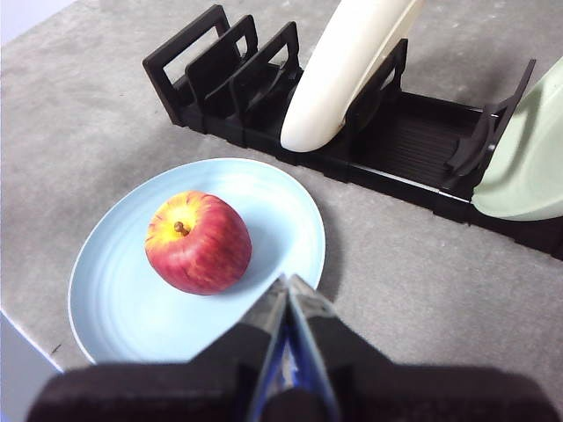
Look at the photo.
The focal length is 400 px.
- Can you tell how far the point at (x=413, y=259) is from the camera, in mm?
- around 294 mm
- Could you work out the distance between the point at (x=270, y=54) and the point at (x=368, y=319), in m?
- around 0.252 m
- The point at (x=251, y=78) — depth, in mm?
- around 362 mm
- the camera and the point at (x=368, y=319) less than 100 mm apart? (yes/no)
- no
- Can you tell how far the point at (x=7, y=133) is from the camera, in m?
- around 0.490 m
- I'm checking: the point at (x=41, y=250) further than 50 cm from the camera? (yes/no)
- no
